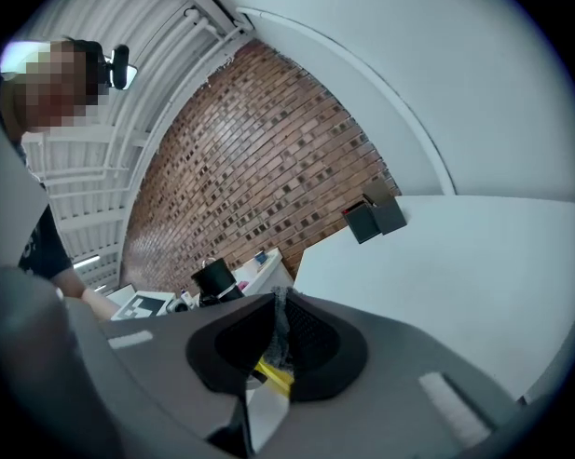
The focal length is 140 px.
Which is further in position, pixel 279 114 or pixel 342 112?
pixel 279 114

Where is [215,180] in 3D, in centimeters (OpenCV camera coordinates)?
(-53.9, -37.1, 95.0)

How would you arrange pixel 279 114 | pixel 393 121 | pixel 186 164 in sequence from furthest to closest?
1. pixel 186 164
2. pixel 279 114
3. pixel 393 121

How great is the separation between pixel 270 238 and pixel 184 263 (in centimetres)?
109.5

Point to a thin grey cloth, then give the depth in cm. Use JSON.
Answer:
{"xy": [281, 322], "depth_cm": 9.7}

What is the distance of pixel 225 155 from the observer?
883 millimetres

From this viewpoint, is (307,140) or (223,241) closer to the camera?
(307,140)

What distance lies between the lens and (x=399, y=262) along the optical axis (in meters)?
0.253

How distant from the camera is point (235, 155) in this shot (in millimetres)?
867

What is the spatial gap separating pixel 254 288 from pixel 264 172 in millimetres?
675

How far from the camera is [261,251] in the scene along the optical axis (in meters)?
0.900

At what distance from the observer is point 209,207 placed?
102.3 centimetres

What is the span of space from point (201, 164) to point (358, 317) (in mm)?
1277

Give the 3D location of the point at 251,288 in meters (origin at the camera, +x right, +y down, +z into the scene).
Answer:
(-0.155, 0.253, 0.569)

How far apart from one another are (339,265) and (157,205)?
1.853m

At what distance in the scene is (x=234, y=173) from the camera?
90.1 centimetres

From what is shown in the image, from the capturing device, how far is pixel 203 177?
38.34 inches

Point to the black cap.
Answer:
(212, 277)

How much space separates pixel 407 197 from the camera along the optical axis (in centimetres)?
50.4
